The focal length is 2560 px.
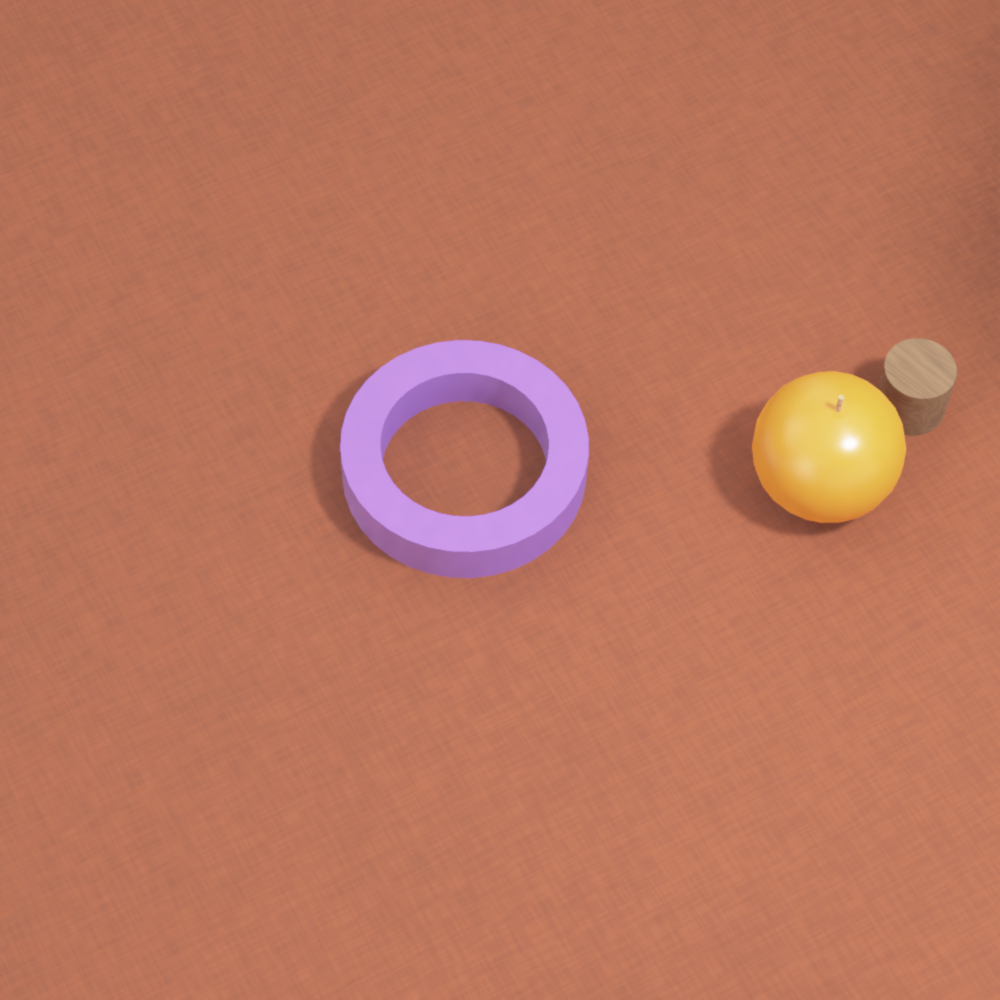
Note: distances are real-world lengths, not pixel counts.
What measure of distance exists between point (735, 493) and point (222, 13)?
37.6cm

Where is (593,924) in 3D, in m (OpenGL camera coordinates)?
(0.039, -0.176, -1.063)

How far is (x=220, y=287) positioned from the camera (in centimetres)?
122.1

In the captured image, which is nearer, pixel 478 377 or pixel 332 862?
pixel 332 862

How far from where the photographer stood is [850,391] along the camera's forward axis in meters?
1.125

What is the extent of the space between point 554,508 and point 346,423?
103mm

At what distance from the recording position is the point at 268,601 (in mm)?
1136

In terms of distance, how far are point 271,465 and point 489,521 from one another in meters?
0.111

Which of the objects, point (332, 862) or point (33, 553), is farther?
point (33, 553)

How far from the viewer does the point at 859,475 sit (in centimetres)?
111.6

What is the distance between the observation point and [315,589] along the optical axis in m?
1.140

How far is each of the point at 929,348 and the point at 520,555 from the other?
8.38 inches

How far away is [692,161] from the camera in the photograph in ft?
4.151

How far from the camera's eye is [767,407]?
113.9 cm

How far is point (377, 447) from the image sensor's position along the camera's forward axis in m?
1.150

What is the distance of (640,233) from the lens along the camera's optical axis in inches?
48.91

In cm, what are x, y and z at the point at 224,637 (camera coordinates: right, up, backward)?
(-12.1, -6.1, -112.7)

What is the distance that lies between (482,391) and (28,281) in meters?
0.227

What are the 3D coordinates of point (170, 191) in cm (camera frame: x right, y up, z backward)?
(-16.1, 15.1, -125.0)

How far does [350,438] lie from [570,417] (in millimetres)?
100
